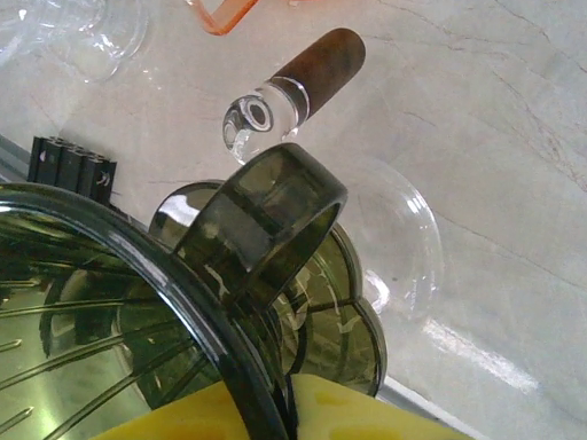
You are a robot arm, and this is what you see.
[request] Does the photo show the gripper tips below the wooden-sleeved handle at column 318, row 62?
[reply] yes
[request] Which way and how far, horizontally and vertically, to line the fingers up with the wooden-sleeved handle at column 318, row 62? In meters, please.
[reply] right by 0.015 m, up by 0.053 m
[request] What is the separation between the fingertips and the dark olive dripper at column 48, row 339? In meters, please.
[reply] 0.072 m
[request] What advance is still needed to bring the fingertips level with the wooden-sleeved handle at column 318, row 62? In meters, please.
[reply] 0.113 m
